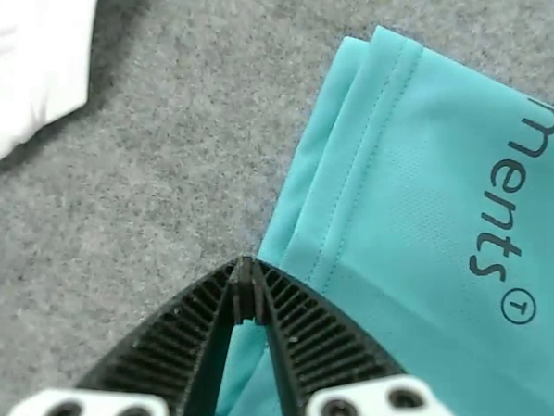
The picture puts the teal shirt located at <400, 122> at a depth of 14.4 cm.
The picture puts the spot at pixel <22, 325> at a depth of 15.2 cm.
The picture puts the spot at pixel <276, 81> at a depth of 15.8 cm.
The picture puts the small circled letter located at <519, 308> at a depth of 14.2 cm.
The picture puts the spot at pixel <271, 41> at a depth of 15.9 cm.
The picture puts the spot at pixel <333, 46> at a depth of 15.9 cm.
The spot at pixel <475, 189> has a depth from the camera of 14.3 cm.
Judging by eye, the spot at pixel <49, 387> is 15.0 cm from the camera.
